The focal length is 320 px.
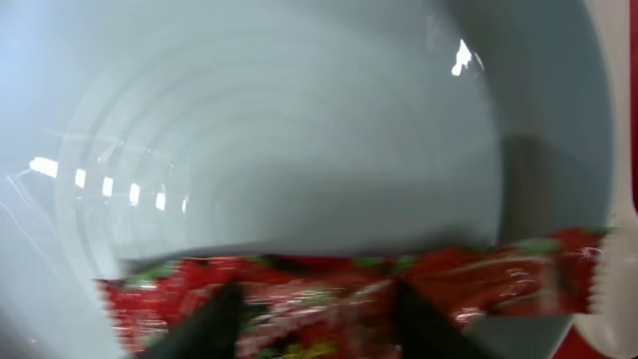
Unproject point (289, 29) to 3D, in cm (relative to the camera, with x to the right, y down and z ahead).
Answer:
(-0.8, -3.9, 8.4)

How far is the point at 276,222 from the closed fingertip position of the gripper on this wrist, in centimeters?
2.4

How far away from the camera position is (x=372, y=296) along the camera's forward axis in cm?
8.3

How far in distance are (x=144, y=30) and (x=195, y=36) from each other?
1.2cm

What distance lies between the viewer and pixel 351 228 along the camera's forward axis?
0.334 ft

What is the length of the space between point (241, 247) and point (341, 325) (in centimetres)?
3.7

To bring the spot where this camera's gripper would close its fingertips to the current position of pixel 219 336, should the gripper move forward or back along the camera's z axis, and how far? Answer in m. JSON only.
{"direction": "back", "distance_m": 0.022}

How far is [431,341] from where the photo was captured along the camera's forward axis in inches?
2.42

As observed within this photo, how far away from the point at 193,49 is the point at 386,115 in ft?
0.178

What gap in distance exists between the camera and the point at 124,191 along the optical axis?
89 millimetres

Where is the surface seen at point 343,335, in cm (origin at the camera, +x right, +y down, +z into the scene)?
(0.6, 4.0, 8.4)

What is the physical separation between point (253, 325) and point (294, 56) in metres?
0.072

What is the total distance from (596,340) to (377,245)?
91mm

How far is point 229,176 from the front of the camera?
9.2 cm

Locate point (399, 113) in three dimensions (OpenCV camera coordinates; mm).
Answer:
(23, -19, 93)

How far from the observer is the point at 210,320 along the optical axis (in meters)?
0.069

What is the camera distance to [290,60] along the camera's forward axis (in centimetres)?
8.6

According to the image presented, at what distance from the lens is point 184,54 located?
8.2cm

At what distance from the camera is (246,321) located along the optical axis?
0.279 feet

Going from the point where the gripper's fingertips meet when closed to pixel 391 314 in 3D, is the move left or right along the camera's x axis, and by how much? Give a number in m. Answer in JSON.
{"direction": "right", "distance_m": 0.020}

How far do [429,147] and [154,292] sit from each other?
0.091 m

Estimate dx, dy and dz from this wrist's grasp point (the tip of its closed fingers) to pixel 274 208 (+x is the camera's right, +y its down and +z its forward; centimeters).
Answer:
(-1.2, -2.5, 0.1)
